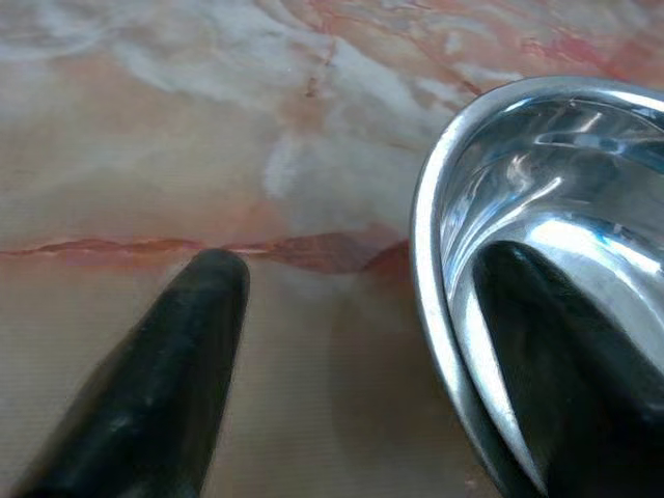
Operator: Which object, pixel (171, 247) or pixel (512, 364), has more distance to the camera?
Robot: pixel (171, 247)
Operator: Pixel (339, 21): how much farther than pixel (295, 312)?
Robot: approximately 82 millimeters
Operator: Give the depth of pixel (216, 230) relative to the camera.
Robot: approximately 135 millimeters
